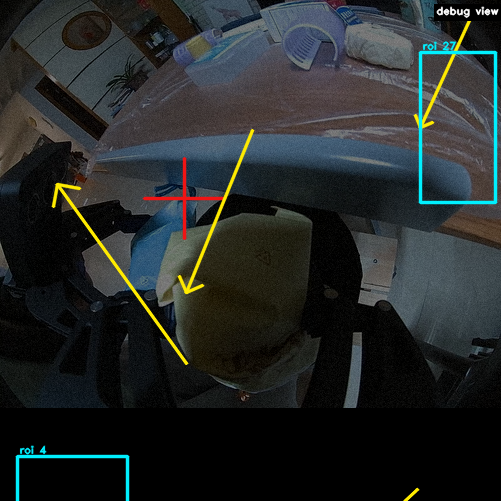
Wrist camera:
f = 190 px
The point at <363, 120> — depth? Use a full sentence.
The point at <363, 120> lies at roughly 73 mm from the camera.

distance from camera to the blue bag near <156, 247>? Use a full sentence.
The depth at the blue bag near <156, 247> is 132 mm.

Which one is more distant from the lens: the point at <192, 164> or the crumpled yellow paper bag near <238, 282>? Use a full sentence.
Depth comparison of the point at <192, 164> and the crumpled yellow paper bag near <238, 282>: the farther is the point at <192, 164>.

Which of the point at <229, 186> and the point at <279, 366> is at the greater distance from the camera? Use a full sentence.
Between the point at <229, 186> and the point at <279, 366>, the object deeper in the scene is the point at <229, 186>.

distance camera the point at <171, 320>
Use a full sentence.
The distance between the lens and the point at <171, 320> is 65 mm.

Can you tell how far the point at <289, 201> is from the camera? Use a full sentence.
From the lens, the point at <289, 201> is about 90 mm away.

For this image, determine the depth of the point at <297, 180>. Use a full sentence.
The camera is separated from the point at <297, 180> by 70 mm.

